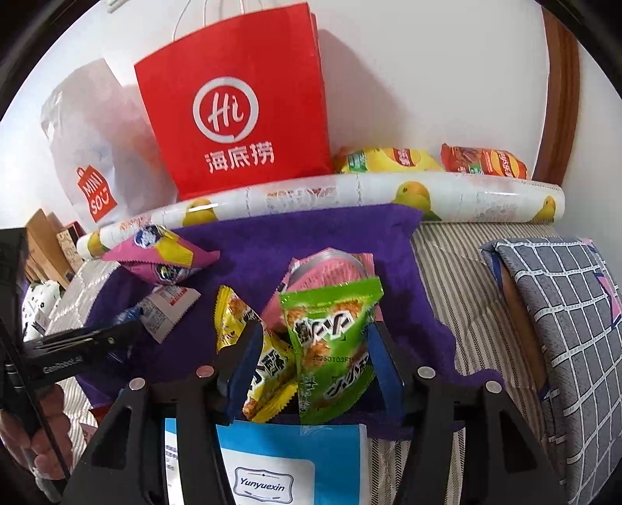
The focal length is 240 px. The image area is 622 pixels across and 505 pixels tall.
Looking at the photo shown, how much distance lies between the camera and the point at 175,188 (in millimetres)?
324

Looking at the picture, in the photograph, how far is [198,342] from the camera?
188 mm

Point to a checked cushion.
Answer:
(563, 310)

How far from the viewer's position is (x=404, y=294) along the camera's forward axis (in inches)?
6.89

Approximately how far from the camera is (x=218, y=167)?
10.86 inches

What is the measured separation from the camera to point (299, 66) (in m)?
0.185

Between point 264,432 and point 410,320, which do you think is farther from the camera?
point 410,320

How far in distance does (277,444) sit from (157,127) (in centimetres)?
35.3

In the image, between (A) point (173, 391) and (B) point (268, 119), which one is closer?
(A) point (173, 391)

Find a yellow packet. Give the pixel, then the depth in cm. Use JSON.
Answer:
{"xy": [264, 365], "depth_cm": 13.1}

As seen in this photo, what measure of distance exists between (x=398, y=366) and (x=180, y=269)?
0.216 meters

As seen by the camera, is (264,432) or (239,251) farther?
(239,251)

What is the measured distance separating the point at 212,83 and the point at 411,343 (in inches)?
12.55

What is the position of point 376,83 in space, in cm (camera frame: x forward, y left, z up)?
(28.1, -9.2, 27.7)

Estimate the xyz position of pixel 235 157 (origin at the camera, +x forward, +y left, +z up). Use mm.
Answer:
(266, 100, 134)

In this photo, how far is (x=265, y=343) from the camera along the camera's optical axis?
0.140 m

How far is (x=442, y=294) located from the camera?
0.671 ft

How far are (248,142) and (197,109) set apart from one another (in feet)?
0.266

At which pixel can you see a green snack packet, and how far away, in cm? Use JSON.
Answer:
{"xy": [331, 342], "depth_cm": 12.2}

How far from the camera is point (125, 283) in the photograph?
0.217 metres
